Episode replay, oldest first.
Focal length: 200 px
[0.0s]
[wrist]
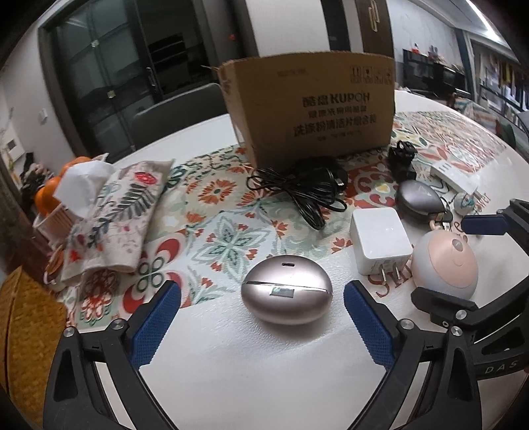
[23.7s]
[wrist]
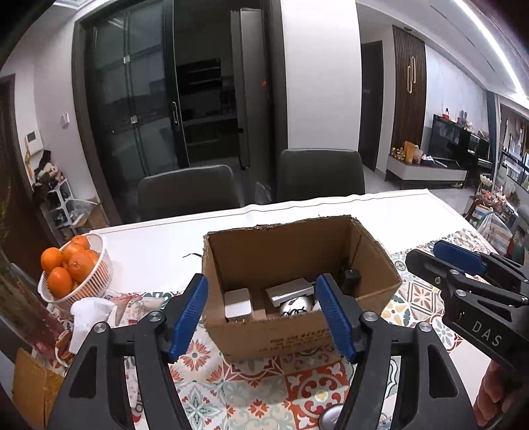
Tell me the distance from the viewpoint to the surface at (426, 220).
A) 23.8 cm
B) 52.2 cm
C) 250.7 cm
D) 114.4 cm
B
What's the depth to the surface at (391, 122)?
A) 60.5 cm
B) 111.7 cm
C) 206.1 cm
C
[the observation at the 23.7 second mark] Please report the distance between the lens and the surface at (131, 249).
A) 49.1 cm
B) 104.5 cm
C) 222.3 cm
A
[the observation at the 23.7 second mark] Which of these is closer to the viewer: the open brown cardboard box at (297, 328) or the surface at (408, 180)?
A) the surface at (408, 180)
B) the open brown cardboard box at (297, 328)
B
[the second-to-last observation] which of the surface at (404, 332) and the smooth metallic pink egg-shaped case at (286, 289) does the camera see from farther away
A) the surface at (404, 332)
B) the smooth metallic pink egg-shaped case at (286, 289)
B
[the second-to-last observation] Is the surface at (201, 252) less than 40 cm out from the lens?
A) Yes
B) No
A
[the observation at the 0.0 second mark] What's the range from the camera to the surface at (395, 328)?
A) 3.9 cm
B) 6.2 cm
B
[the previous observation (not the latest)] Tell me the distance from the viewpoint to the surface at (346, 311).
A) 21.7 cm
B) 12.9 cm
B
